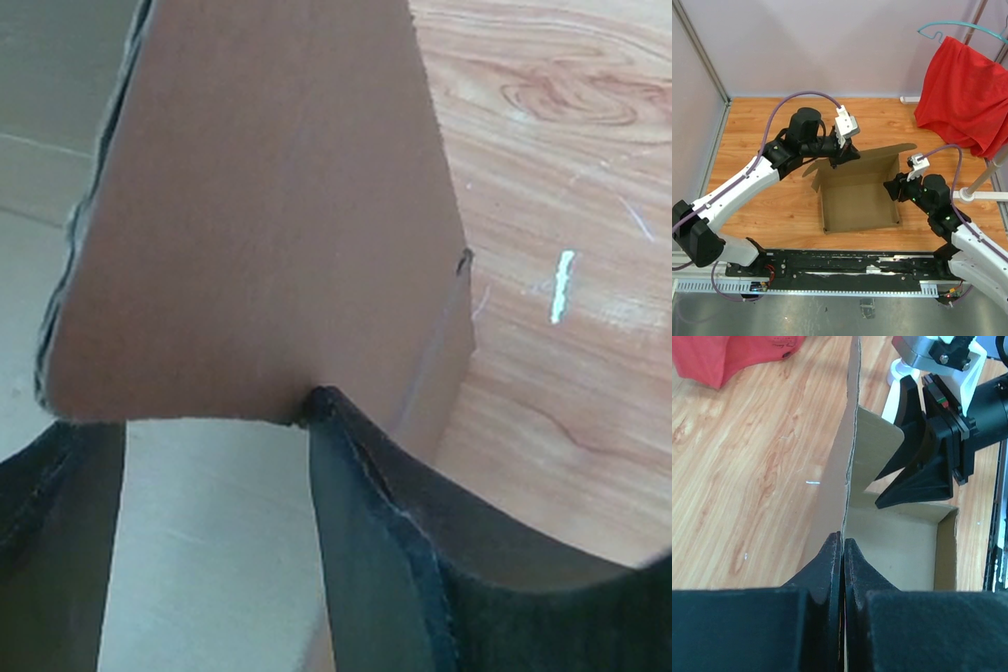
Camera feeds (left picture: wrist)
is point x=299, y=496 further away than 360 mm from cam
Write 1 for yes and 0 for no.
0
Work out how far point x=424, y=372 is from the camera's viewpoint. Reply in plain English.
Point x=424, y=372 appears at a camera distance of 218 mm.
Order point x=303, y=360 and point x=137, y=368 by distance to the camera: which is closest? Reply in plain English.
Of point x=303, y=360 and point x=137, y=368, the camera is closer to point x=137, y=368.
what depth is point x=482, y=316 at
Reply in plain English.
The camera is separated from point x=482, y=316 by 278 mm.
